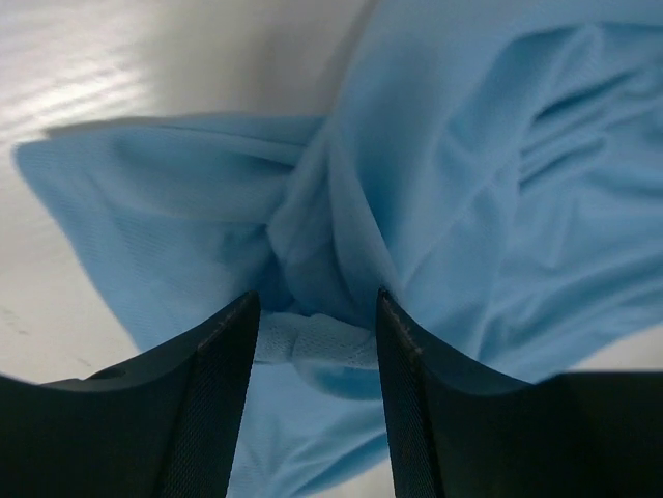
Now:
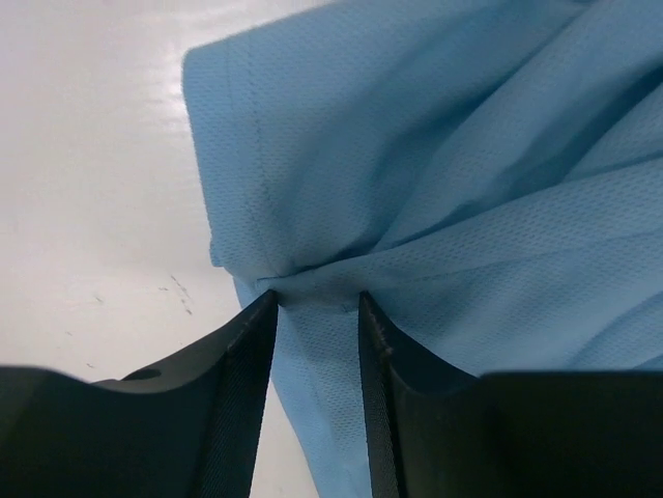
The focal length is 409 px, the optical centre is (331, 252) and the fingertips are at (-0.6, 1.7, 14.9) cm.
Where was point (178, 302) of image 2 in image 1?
[3, 325]
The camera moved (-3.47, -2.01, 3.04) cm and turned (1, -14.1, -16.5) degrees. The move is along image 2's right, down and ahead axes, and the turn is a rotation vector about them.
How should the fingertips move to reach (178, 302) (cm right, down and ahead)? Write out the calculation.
In image 1: (3, 325)
Lens distortion: small
Without the rotation = (3, 325) rotated by (-1, 14.1, 16.5) degrees = (136, 252)
Parallax in y = 252 - 302 = -50 px
Pixels from centre = 252 - 252 = 0 px
Depth = (focal length · move down - pixels from centre · move ahead) / parallax = (409 · (-2.01) - 0 · 3.04) / (-50) = (-822.09 - 0) / (-50) = -822.09 / (-50) = 16.4 cm
Right of the camera = (x - centre x) · depth / focal length = (178 - 331) · 16.4 / 409 = -6.1 cm
Down from the camera = (y - centre y) · depth / focal length = (302 - 252) · 16.4 / 409 = 2.0 cm
Offset = (right, down, depth) - fingertips = (-6.1, 2.0, 16.4) - (-0.6, 1.7, 14.9) = (-5.5, 0.3, 1.5) cm
Would the fingertips close on that exact spot? no
